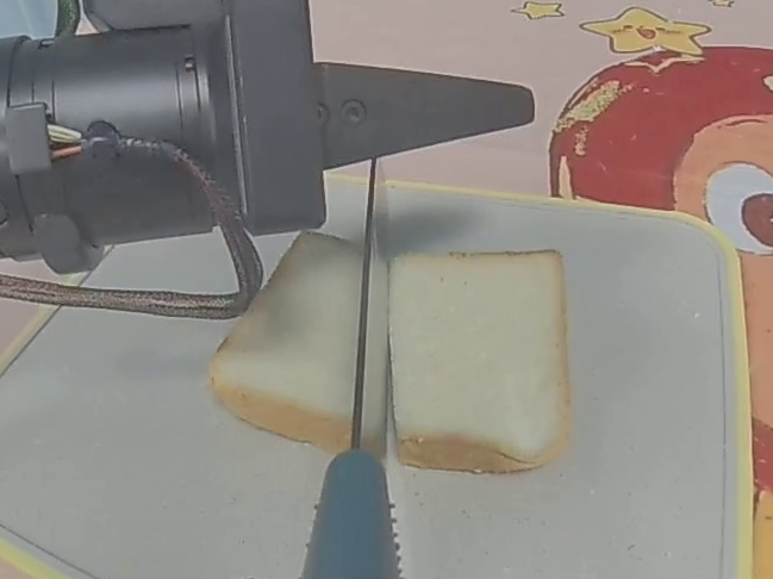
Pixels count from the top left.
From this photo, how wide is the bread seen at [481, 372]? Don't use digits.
Five centimetres.
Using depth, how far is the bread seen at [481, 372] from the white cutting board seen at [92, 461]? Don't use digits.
Thirteen centimetres.
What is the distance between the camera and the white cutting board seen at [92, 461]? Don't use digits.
Nineteen centimetres.
